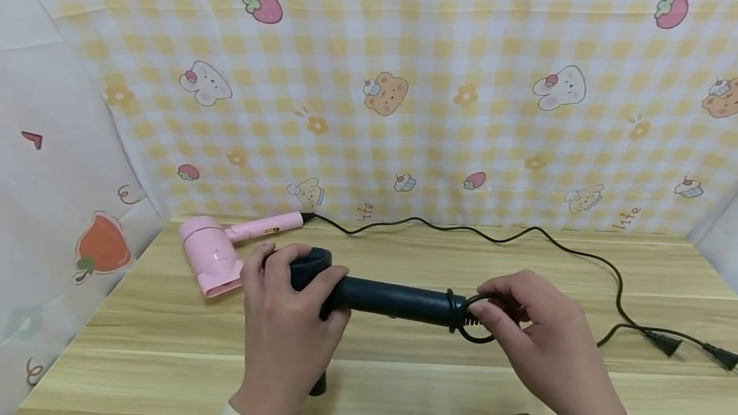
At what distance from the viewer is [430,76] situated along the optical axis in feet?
1.646

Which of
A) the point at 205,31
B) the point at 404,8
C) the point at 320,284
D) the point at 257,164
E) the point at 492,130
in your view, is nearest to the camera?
the point at 320,284

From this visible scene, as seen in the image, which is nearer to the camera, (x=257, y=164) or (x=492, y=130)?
(x=492, y=130)

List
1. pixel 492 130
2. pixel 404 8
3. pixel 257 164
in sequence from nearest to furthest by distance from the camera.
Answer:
pixel 404 8 → pixel 492 130 → pixel 257 164

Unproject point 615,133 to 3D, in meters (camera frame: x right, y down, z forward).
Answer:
(0.378, -0.126, 0.538)

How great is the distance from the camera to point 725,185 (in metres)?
0.566

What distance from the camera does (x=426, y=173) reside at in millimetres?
624

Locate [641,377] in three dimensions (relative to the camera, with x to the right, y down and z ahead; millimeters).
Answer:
(361, 251, 458)

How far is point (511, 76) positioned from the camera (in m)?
0.496

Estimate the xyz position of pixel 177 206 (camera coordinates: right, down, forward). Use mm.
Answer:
(-356, -2, 715)

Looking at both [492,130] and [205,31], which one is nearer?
[205,31]

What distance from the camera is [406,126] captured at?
0.565 meters

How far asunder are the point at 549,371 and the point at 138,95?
63.6 centimetres

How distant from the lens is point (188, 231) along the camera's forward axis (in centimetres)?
60.4

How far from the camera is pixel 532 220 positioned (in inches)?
26.72

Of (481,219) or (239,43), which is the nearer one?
(239,43)

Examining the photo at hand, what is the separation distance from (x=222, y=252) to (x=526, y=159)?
0.513 metres

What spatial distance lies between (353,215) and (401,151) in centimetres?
18.0

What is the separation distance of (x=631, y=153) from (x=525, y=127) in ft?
0.625

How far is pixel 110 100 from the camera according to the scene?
21.45 inches

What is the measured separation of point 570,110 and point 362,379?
50.6 centimetres

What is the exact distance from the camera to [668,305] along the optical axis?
54.5 cm

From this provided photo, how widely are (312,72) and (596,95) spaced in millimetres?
401
